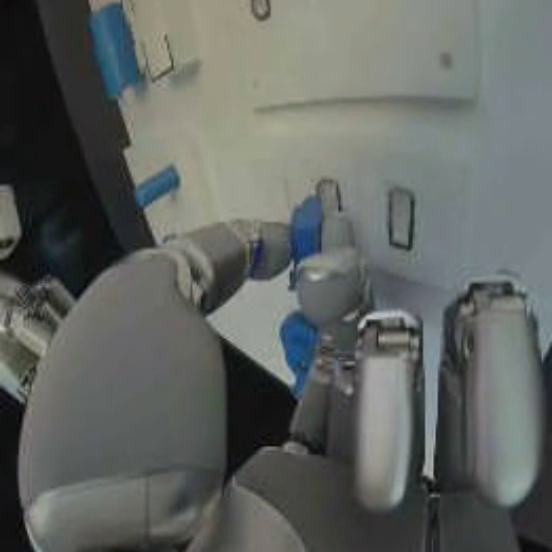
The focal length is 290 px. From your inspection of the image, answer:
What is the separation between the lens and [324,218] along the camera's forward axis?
0.450 ft

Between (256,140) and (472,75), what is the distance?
11.4 centimetres

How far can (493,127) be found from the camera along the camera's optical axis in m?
0.085

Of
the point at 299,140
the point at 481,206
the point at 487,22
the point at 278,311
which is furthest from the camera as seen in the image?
the point at 278,311

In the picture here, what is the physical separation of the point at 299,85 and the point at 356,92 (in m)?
0.029

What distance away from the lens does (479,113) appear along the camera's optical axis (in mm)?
86

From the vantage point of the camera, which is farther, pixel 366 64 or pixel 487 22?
pixel 366 64

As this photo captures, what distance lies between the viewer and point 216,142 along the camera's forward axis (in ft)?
0.595

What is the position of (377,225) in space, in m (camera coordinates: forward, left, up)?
(0.134, -0.049, 0.020)

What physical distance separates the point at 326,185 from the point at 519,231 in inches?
3.56

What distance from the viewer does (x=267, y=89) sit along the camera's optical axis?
5.44 inches

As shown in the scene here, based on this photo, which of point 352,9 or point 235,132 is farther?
point 235,132

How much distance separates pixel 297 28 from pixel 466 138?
0.267 ft

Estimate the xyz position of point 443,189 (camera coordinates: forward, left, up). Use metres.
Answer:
(0.107, -0.069, 0.029)

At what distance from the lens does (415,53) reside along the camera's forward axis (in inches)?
3.53

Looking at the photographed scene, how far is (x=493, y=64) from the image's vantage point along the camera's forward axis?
7.6 centimetres

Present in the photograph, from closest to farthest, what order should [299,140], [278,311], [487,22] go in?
1. [487,22]
2. [299,140]
3. [278,311]

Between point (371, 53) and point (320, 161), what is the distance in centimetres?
5.0

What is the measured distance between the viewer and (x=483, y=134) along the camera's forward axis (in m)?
0.089

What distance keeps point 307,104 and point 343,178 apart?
0.033 m

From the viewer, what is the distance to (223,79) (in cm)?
15.3

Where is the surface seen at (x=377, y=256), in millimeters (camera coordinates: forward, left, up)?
(141, -51, 8)
